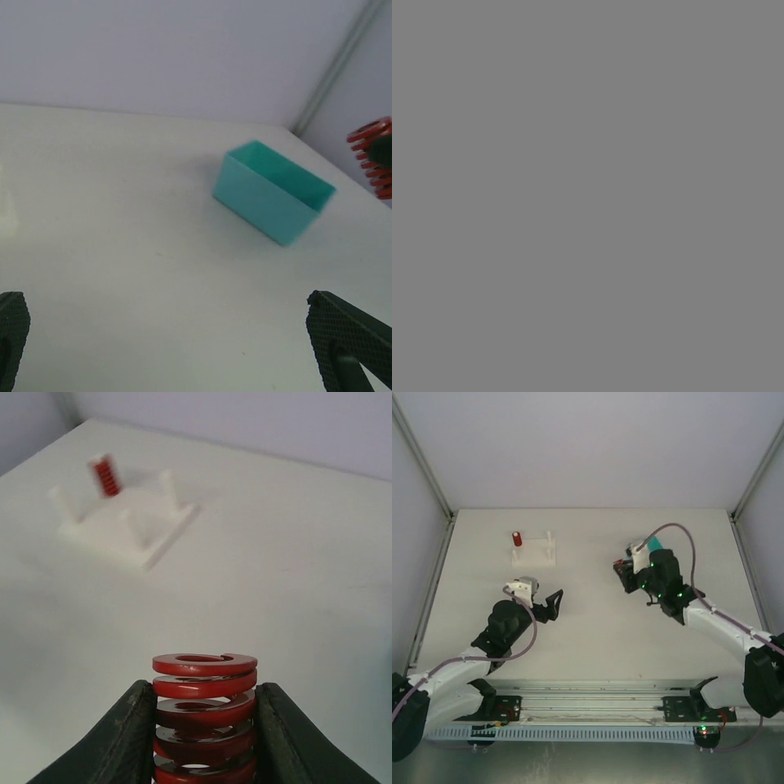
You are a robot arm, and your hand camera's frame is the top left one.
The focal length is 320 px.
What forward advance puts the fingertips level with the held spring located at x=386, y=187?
13.7 centimetres
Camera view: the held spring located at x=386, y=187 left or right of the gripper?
right
